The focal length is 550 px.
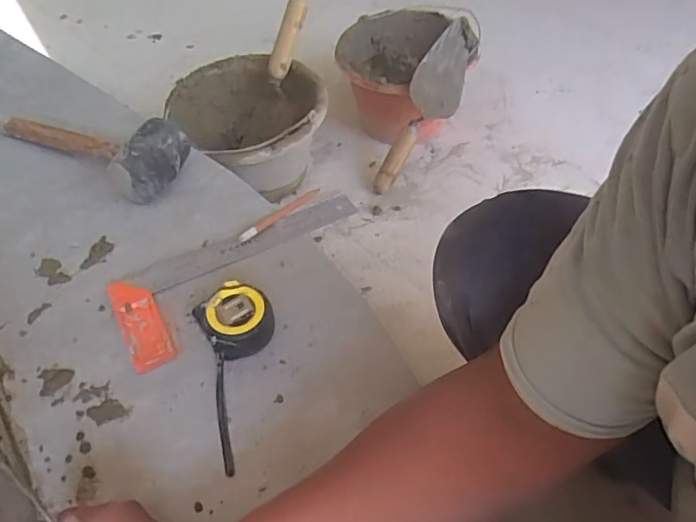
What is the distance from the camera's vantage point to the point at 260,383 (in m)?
0.527

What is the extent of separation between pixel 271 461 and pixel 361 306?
7.46 inches

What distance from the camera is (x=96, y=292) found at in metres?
0.596

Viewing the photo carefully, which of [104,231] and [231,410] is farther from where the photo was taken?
[104,231]

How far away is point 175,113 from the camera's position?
35.29 inches

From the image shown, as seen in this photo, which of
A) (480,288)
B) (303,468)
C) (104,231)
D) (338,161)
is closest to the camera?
(480,288)

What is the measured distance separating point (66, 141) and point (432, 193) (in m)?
0.569

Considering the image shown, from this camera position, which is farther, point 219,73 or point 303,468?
point 219,73

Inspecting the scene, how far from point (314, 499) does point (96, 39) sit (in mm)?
1305

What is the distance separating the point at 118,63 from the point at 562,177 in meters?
1.029

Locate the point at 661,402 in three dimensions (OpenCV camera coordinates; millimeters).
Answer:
(147, 67, 260)

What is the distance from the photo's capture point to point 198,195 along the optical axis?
69.2 cm

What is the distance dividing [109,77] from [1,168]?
0.684 meters

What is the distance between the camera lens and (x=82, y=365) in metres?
0.535

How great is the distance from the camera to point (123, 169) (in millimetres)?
631

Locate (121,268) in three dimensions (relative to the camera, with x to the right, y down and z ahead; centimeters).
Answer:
(-25.8, 0.9, 61.4)

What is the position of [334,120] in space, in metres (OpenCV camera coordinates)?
(-0.029, -0.274, 1.082)

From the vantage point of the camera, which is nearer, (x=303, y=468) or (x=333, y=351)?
(x=303, y=468)

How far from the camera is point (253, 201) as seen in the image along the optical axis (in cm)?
67.6

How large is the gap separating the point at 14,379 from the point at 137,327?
12.5 centimetres

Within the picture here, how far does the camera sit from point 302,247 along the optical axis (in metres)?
0.647

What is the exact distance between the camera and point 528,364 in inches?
12.48

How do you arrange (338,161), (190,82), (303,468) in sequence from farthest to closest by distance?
(338,161), (190,82), (303,468)
